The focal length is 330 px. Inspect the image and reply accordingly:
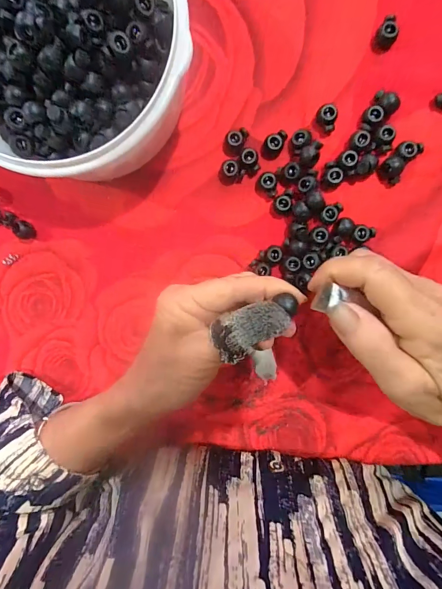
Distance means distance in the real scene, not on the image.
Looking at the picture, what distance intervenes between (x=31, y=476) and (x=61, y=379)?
0.078m

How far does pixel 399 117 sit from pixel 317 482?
28.1 cm

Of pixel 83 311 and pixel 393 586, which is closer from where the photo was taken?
pixel 393 586

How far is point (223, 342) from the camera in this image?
0.629 ft

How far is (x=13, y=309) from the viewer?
11.15 inches

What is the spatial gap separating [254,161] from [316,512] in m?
0.255

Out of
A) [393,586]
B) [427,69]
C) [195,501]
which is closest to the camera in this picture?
[393,586]

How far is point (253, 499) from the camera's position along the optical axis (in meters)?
0.223

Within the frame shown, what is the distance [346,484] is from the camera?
0.792 ft

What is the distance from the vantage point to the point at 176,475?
0.245 metres

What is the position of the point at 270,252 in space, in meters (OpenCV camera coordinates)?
(0.040, -0.034, 0.265)

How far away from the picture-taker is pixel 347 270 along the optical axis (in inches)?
7.00

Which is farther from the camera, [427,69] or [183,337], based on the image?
[427,69]

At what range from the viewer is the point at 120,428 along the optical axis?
0.231m

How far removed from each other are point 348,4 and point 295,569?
0.377 metres

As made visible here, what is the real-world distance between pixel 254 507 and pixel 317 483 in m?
0.051

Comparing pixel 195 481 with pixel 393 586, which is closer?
pixel 393 586

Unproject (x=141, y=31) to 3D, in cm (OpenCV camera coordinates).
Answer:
(-5.1, -16.8, 20.8)

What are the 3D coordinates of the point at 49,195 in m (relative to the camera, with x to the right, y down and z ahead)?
(-0.145, -0.083, 0.275)

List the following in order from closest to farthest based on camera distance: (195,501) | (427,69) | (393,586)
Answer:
(393,586) < (195,501) < (427,69)

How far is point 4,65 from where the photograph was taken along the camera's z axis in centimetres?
20.6

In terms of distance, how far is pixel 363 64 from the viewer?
0.249m

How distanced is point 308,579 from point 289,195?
0.242 m
